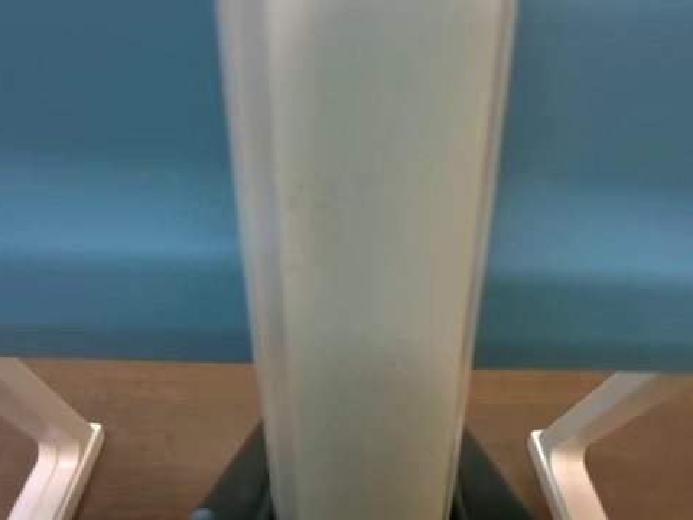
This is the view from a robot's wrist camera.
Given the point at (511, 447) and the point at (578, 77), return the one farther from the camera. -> The point at (511, 447) is the more distant one.
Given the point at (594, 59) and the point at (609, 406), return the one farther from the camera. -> The point at (609, 406) is the more distant one.
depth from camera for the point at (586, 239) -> It's roughly 7.5 cm from the lens.
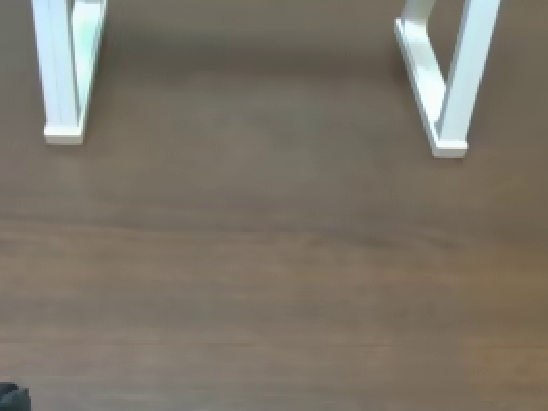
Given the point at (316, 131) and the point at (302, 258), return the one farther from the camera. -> The point at (316, 131) is the more distant one.
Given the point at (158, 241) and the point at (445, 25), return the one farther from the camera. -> The point at (445, 25) is the more distant one.
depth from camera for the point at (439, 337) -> It's roughly 41.4 cm from the lens.
